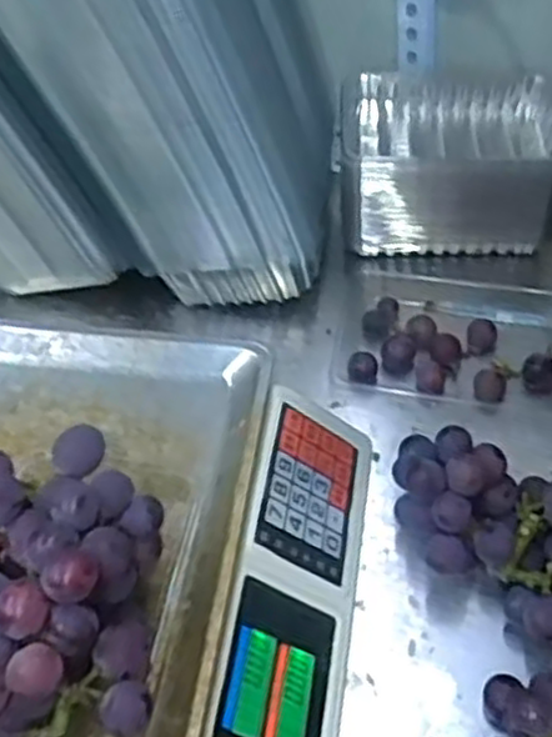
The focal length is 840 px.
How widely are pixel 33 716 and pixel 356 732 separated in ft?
0.724

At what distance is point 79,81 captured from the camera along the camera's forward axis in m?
0.540

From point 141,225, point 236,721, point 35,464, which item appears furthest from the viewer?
point 141,225

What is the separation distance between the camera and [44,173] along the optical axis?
2.060 ft

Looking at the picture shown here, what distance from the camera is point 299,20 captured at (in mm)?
669

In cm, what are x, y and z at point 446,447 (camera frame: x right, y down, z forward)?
(11.6, 5.2, 57.7)

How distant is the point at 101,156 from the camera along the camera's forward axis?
1.978ft

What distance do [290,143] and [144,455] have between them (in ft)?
0.832

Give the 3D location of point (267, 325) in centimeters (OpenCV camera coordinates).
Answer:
(-0.7, -3.9, 74.8)

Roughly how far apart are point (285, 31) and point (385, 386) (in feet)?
0.974

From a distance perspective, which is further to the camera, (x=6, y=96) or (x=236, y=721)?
(x=6, y=96)

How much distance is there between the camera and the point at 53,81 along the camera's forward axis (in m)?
0.545

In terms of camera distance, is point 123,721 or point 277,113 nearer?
point 123,721

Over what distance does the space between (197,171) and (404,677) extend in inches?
14.46

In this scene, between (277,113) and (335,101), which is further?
(335,101)

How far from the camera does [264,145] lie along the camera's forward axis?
0.583 m

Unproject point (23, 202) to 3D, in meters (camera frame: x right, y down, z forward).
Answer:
(-0.197, -0.130, 0.658)

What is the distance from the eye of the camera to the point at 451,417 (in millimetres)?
679

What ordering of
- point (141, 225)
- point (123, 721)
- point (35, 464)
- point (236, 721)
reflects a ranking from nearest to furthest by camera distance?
point (123, 721) < point (236, 721) < point (35, 464) < point (141, 225)

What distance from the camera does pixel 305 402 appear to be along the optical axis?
0.619m

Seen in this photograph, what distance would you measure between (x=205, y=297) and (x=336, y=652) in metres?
0.315

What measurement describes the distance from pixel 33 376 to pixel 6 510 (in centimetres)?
18.9

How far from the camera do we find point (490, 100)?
2.413ft
